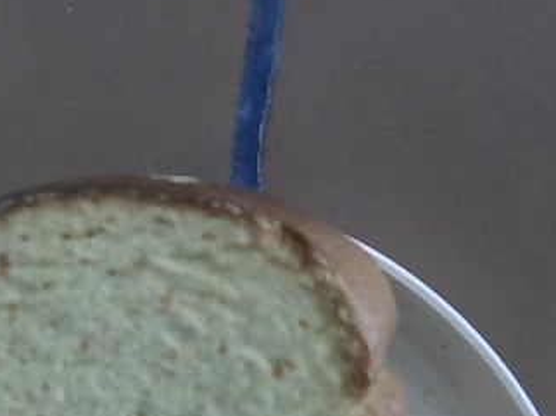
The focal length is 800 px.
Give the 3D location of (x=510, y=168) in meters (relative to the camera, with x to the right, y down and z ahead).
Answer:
(0.064, -0.011, 0.223)

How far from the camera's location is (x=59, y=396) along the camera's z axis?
153mm

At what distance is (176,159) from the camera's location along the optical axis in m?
0.24

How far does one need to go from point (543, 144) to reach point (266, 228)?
0.11m

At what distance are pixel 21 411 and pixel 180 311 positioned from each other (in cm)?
3.9

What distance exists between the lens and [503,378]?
0.725 feet

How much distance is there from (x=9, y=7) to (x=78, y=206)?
0.13 meters

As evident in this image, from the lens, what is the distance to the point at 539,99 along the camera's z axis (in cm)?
22.1

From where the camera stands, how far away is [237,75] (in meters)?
0.24

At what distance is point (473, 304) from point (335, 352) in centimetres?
9.5

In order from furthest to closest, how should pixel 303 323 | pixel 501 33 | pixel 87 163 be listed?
pixel 87 163, pixel 501 33, pixel 303 323

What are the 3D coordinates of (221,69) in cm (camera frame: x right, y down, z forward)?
(-1.7, -4.1, 23.7)

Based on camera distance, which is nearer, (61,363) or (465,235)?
(61,363)

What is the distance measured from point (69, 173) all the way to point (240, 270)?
120 mm

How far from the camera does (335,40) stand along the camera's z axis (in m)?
0.23

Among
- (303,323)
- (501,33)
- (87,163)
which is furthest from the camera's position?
(87,163)

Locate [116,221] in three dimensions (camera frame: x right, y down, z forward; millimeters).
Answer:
(-31, 3, 149)

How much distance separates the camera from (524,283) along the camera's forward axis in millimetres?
224

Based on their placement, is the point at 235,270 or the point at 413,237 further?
the point at 413,237

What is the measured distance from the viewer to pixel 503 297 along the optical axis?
8.86 inches

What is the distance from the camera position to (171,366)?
5.84 inches

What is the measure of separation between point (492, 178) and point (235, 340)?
10.8 centimetres

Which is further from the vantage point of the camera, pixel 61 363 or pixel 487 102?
pixel 487 102
